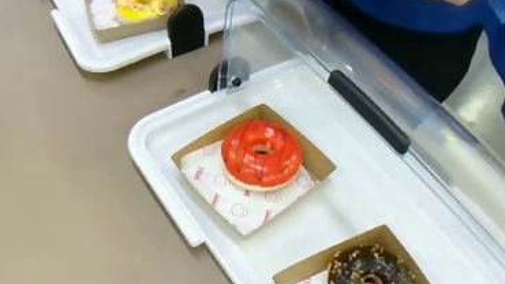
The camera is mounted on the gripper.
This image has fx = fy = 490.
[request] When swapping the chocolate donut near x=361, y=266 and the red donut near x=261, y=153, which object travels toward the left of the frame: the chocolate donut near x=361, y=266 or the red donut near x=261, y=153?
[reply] The chocolate donut.
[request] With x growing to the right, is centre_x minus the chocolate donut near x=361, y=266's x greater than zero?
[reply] No.
